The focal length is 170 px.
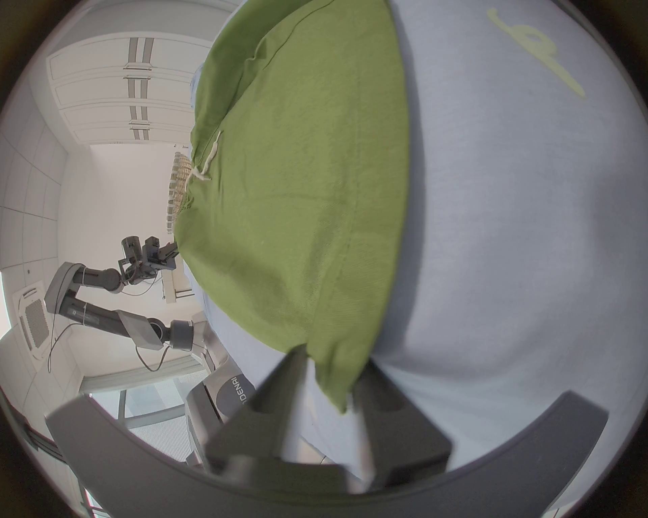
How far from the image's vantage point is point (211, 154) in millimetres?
207

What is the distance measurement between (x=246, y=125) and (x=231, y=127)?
0.182ft

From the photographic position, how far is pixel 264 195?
0.122m

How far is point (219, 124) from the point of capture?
0.214m

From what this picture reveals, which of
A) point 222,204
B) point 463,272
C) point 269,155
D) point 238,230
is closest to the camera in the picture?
point 463,272

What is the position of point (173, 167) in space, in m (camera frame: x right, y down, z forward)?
(-0.444, -0.273, 0.378)

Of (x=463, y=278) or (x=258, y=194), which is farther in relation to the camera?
(x=258, y=194)

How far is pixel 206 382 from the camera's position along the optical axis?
0.218 m

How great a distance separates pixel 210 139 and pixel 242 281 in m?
0.288

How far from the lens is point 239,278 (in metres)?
0.137

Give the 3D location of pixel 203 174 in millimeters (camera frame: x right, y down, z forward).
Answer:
(-198, -140, 237)

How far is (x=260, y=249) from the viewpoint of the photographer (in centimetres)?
12.8

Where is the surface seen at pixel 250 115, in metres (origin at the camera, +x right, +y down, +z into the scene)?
(-0.071, -0.142, 0.134)

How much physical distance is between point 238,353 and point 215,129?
36.4 cm

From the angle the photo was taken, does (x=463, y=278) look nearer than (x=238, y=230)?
Yes

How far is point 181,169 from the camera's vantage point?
15.74 inches

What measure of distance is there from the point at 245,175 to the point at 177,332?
1.605 ft

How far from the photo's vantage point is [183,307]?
100.77 inches

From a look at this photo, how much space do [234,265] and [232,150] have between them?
0.442 ft

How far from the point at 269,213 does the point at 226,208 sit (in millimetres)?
92

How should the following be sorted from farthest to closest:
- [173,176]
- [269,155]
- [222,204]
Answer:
1. [173,176]
2. [222,204]
3. [269,155]

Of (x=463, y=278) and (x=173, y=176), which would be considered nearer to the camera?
(x=463, y=278)

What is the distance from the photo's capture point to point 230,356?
267 millimetres
